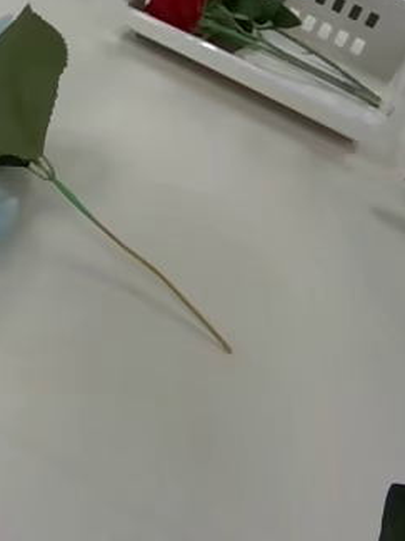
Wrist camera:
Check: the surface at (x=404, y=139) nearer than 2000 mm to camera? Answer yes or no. yes
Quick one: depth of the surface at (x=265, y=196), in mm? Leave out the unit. 619
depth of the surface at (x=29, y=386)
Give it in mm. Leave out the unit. 390
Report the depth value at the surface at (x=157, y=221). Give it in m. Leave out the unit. 0.538
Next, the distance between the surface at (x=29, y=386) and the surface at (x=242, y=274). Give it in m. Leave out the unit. 0.204
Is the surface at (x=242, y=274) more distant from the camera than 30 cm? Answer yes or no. yes
